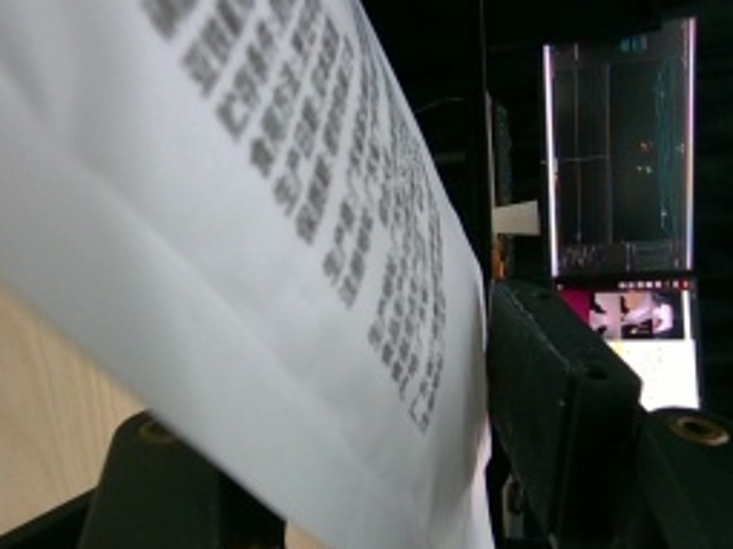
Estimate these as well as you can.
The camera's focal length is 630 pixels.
3D dist point column 472, row 73 to point column 58, row 484	118.2 cm
point column 58, row 484 depth from viewpoint	22.0 cm
range point column 564, row 150 to point column 18, row 472	182.5 cm
camera distance point column 472, row 73 minus point column 18, row 472	105.2 cm
farther from viewpoint point column 613, row 510 vs point column 524, row 162	point column 524, row 162
depth of point column 35, row 412	21.2 cm
point column 564, row 150 camera distance	183.8 cm
